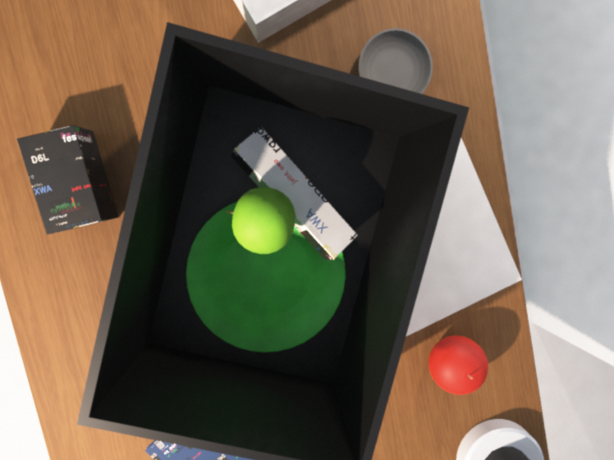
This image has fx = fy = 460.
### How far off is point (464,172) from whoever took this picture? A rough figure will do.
0.68m or so.

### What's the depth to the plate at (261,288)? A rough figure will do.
Around 0.67m.

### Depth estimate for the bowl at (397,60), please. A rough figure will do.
Roughly 0.66m.

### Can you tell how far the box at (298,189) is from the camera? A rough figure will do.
That's 0.60m.

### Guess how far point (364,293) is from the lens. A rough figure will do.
I'd say 0.64m.

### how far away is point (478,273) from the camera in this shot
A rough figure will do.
It's 0.70m away.

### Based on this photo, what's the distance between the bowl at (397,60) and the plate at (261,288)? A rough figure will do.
0.38m or so.

